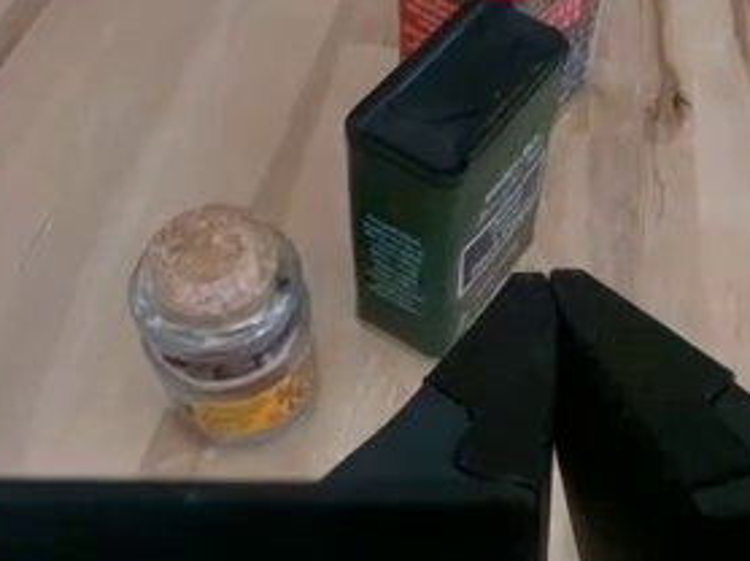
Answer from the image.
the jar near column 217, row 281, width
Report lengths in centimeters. 3.8 centimeters
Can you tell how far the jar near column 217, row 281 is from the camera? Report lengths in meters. 0.193 meters
